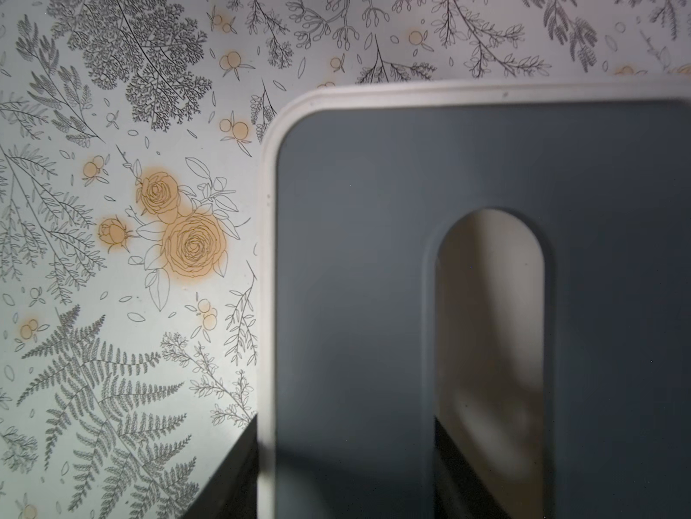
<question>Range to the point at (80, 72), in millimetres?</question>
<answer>Approx. 203 millimetres</answer>
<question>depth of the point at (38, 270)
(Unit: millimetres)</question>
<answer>Approx. 192 millimetres</answer>
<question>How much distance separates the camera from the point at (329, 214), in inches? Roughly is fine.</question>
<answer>Approx. 3 inches</answer>
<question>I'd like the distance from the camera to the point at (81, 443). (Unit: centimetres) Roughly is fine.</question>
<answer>Approx. 18 centimetres</answer>
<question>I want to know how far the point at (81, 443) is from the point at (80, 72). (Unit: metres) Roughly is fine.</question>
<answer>Approx. 0.24 metres</answer>
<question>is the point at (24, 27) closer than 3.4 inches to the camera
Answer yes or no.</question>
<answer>No</answer>
